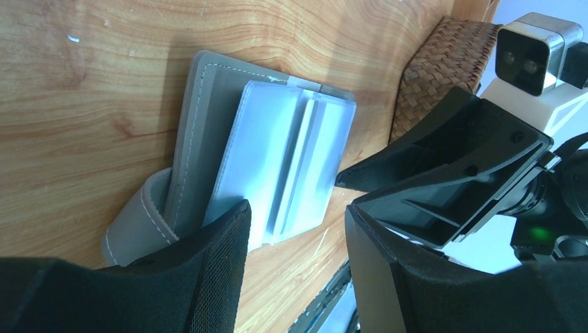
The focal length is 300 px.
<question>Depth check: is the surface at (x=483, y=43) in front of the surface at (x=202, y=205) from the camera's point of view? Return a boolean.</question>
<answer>False</answer>
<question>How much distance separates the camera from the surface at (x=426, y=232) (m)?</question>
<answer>Maybe 0.223 m.</answer>
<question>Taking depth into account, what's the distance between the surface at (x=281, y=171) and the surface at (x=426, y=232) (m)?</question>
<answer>roughly 0.130 m</answer>
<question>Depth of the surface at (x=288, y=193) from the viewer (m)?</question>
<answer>I'd say 0.176 m.</answer>
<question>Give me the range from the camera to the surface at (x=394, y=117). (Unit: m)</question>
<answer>It's 0.391 m away.</answer>
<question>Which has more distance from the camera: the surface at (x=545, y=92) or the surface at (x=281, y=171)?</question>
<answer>Looks like the surface at (x=545, y=92).</answer>
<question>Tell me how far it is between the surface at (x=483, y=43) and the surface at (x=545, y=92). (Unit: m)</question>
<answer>~0.214 m</answer>
